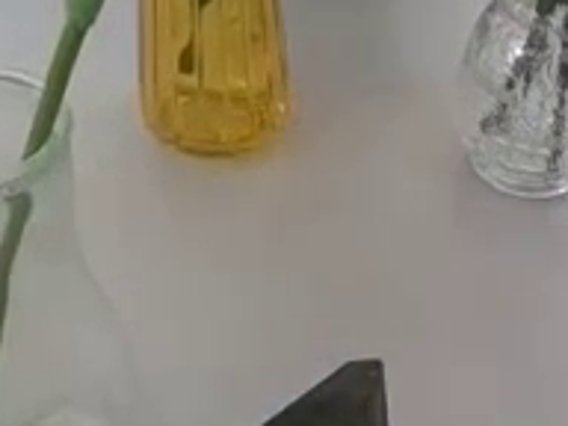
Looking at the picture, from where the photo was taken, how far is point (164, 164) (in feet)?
1.436

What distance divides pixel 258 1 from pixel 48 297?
192mm

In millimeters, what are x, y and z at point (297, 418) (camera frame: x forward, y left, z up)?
(88, -2, -19)

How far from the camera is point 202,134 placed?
43.2 centimetres

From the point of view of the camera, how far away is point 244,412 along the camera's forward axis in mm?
345

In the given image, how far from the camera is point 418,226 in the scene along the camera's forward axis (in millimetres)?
410

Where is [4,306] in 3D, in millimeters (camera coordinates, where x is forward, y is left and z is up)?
(247, 66, -23)

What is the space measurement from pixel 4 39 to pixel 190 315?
0.203 metres

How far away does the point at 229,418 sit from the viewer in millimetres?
343

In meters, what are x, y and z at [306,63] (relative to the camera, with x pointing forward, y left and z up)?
(0.493, -0.013, 0.075)

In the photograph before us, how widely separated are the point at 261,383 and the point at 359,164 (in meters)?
0.127

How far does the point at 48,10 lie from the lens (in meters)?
0.523

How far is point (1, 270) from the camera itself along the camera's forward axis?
0.779 ft

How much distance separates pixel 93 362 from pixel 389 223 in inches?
6.42

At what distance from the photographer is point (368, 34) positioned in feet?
1.678

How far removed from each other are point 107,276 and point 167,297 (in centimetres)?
2.6

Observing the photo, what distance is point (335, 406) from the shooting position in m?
0.091
